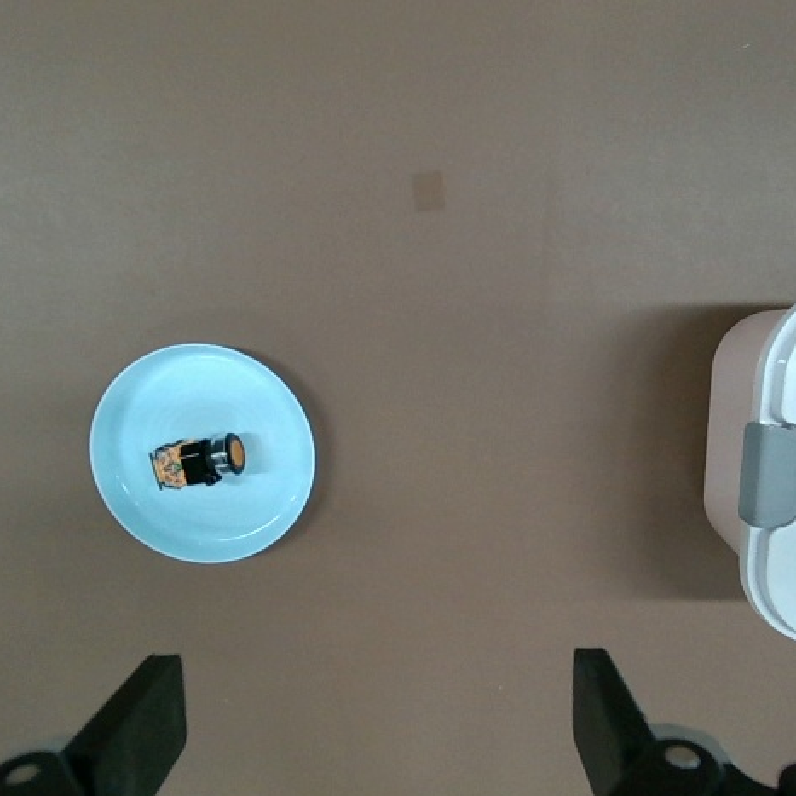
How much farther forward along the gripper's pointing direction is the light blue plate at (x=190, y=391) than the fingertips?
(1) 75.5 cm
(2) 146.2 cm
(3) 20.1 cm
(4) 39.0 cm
4
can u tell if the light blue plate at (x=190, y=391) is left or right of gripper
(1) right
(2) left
2
